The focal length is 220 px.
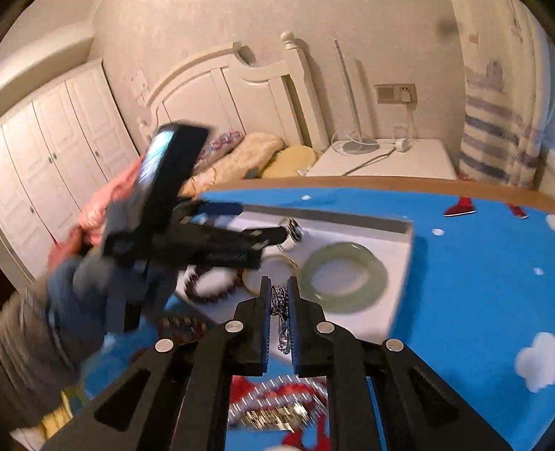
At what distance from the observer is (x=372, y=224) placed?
0.23 m

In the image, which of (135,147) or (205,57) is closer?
(205,57)

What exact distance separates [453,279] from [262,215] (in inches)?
10.45

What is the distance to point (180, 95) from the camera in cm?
116.2

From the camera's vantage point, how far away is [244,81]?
3.070ft

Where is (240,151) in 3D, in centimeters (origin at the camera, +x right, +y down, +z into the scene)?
(-16.7, -33.4, 96.3)

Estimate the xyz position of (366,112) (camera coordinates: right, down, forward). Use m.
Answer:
(0.382, -0.490, 0.821)

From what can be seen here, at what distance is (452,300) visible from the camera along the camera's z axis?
5.81 inches

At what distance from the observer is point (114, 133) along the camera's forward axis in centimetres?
166.4

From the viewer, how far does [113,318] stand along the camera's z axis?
14.6cm

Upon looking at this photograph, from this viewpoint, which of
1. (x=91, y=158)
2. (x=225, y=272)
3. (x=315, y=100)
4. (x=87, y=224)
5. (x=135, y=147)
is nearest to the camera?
(x=225, y=272)

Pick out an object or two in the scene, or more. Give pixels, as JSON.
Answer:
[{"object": "jade bangle", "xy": [348, 276]}, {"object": "silver chain", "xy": [281, 309]}]

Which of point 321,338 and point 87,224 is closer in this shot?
point 321,338

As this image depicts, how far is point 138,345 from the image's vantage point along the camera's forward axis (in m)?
0.21

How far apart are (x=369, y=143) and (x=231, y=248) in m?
0.82

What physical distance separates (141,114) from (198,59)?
39.08 inches

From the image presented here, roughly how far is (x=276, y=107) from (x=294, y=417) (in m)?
1.11

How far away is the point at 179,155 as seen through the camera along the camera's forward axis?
0.445 ft
